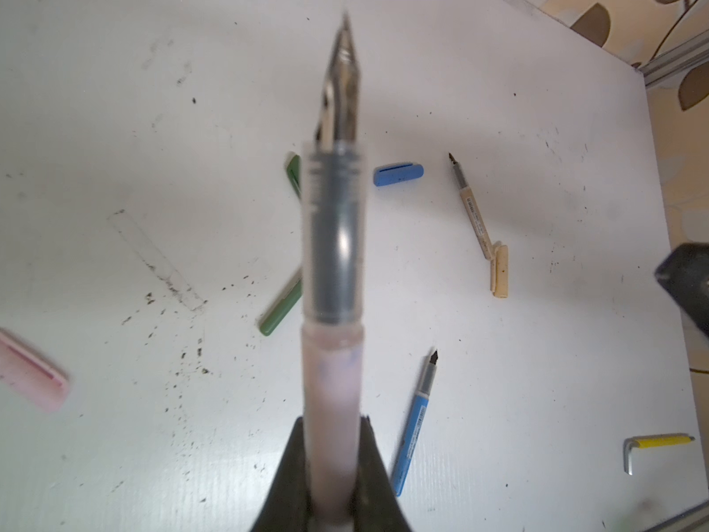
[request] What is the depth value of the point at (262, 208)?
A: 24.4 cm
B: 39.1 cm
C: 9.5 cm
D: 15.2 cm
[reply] A
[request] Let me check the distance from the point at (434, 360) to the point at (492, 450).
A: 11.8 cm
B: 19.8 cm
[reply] A
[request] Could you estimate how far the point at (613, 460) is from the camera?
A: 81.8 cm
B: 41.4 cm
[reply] B
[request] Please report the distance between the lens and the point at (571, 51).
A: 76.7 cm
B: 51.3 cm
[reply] B
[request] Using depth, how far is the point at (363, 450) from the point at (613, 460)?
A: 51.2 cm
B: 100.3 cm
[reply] A
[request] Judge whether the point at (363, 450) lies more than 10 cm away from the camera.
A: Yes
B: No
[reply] B
